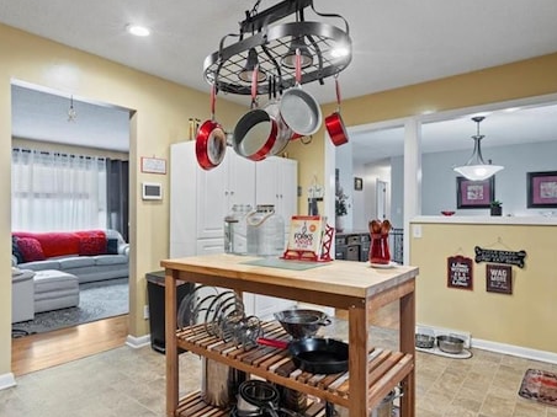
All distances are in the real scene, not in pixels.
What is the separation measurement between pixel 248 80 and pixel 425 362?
2.50 m

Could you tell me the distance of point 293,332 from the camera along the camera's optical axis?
1.89 metres

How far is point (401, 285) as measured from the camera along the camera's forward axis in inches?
66.1

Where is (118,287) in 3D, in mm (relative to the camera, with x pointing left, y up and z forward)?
(2542, -1256, 5983)

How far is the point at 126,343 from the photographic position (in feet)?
10.9

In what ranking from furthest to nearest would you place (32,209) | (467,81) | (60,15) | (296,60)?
(32,209) > (467,81) > (60,15) > (296,60)

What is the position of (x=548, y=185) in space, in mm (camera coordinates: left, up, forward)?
(-4421, 377, 6454)

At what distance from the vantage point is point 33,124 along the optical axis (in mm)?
5467

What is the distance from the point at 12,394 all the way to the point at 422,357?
9.76 ft

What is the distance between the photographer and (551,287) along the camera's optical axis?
3.11m

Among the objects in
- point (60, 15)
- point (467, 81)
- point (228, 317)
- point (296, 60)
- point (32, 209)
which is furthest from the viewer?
point (32, 209)

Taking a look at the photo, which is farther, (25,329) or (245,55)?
(25,329)

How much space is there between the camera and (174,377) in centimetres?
205

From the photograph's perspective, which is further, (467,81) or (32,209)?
(32,209)

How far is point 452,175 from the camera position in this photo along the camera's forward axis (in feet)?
24.1

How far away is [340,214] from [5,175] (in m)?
4.81

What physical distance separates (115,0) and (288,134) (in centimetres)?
141

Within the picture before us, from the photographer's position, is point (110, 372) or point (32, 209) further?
point (32, 209)

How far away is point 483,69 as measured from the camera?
3378mm

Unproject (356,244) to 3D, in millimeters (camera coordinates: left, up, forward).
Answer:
(-1219, -566, 6054)

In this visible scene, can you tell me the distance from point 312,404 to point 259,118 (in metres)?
1.56

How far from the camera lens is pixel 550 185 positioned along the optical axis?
644 centimetres

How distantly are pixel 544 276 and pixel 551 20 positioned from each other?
189 cm
